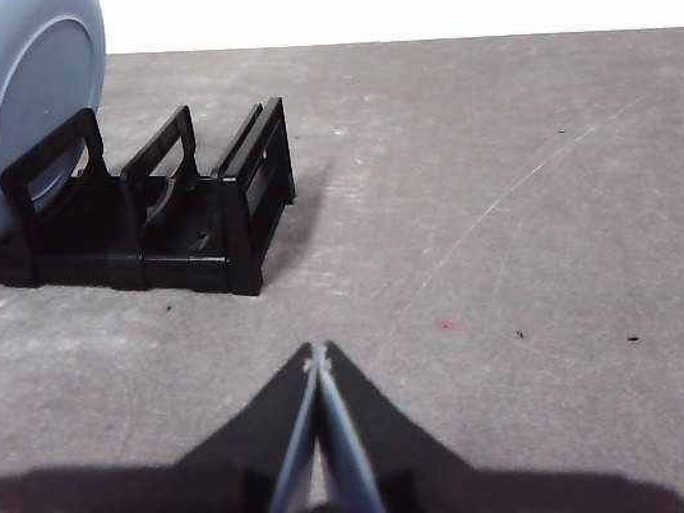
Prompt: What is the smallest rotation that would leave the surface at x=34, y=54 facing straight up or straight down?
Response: 65 deg

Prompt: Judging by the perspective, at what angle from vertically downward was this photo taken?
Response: 54 deg

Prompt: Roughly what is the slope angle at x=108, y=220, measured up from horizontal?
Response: 3 deg

